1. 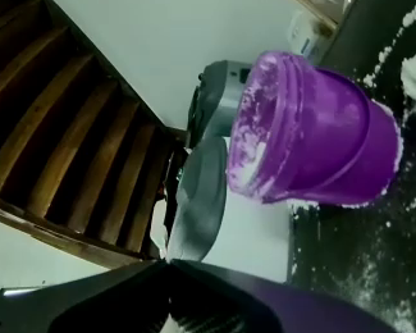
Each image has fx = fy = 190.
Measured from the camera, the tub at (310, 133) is 148 millimeters away.
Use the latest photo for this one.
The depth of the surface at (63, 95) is 946 millimeters.
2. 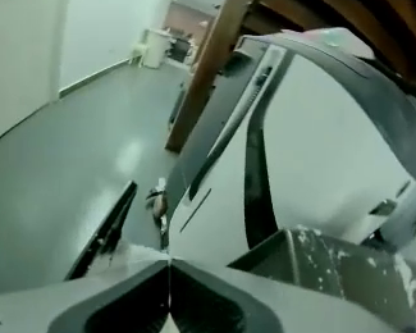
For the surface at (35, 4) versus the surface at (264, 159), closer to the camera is the surface at (264, 159).
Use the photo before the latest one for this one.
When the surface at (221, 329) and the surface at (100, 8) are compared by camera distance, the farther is the surface at (100, 8).
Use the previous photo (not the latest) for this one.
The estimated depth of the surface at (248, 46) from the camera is 1096 millimeters.
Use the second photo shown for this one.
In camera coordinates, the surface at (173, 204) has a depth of 821 millimeters.
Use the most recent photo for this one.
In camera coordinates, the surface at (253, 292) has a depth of 72 millimeters.
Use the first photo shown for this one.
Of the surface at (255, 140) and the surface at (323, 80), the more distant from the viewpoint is the surface at (255, 140).
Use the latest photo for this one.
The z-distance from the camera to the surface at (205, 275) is 88 millimeters.
